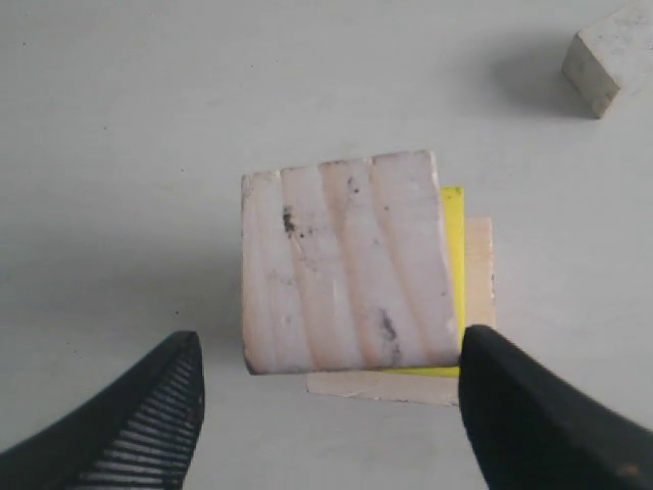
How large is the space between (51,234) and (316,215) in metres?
0.325

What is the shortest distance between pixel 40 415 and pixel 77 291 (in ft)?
0.283

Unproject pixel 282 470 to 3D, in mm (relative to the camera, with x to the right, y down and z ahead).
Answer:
(-25, 144, 298)

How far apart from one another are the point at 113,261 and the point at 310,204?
279 mm

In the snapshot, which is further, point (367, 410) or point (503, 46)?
point (503, 46)

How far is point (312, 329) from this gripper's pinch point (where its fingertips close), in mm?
11

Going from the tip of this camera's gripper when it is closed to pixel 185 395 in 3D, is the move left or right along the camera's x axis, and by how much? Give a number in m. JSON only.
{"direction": "left", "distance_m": 0.031}

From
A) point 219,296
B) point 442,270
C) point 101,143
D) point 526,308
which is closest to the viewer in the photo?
point 442,270

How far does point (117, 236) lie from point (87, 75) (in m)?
0.139

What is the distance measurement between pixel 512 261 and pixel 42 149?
1.162 feet

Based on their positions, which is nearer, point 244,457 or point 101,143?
point 244,457

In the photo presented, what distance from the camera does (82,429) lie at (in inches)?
3.02

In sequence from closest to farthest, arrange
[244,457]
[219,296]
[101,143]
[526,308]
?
[526,308]
[244,457]
[219,296]
[101,143]

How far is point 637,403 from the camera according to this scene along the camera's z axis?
0.259m

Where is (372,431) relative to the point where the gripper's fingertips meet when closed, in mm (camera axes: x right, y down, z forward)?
(26, 84, 169)

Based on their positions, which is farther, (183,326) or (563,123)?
(183,326)

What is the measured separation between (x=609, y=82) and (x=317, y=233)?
0.722 feet

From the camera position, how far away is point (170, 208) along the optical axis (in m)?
0.355

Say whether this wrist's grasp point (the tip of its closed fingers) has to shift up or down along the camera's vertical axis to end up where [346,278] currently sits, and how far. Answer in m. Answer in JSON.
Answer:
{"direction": "up", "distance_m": 0.021}

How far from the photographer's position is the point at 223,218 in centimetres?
34.3

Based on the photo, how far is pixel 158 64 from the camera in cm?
38.6

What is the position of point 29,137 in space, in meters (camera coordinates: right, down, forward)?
(-0.234, -0.070, 0.402)

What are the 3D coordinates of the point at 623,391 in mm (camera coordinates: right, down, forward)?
(154, 86, 262)

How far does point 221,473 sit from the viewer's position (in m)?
0.307

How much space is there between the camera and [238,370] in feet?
1.042

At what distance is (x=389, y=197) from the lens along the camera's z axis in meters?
0.118

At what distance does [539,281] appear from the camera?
284 mm
